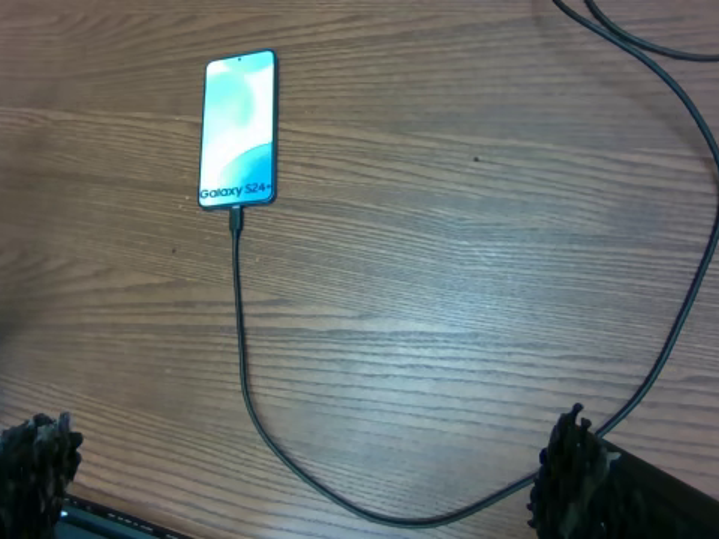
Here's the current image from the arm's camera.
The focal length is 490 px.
pixel <468, 418> camera range ... 37.1 centimeters
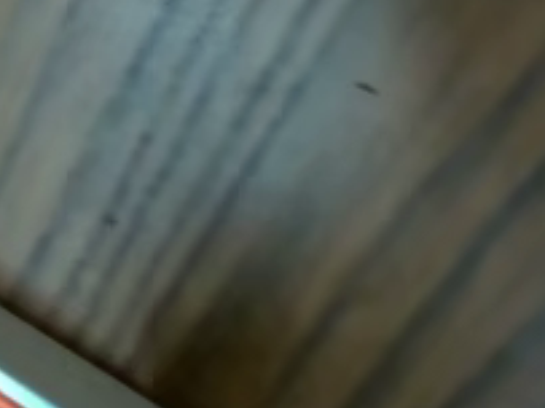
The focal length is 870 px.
pixel <44, 245> camera range ... 13.3 centimeters
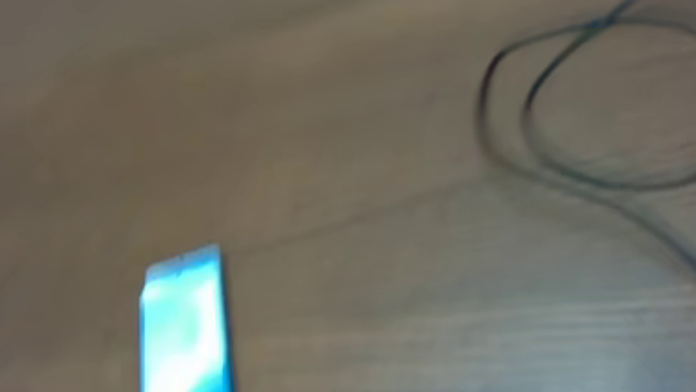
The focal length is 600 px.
pixel <539, 190> camera range ... 45.7 centimeters
